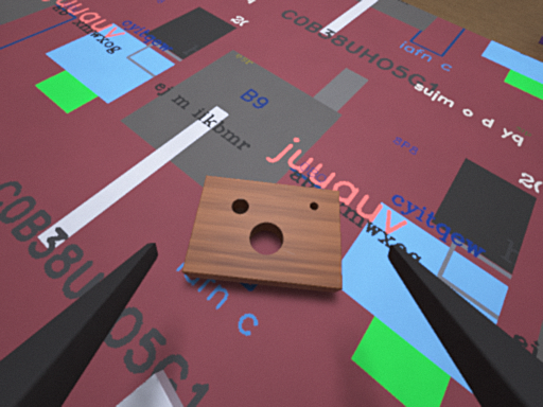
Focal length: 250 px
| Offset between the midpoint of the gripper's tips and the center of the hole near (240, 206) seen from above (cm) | 4 |
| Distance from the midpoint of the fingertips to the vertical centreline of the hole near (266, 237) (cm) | 2 |
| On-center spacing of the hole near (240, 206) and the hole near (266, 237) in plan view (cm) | 3 |
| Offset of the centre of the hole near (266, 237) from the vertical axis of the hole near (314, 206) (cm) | 4 |
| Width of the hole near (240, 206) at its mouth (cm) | 1 |
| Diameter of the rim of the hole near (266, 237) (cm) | 2 |
